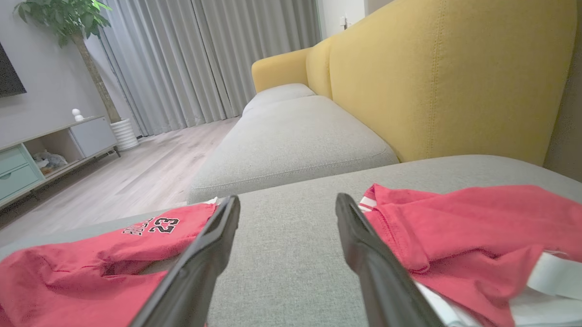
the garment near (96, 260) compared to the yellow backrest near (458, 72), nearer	garment
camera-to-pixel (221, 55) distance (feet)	10.9
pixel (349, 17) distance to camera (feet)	6.3
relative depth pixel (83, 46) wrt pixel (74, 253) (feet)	8.0
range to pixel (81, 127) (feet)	7.3
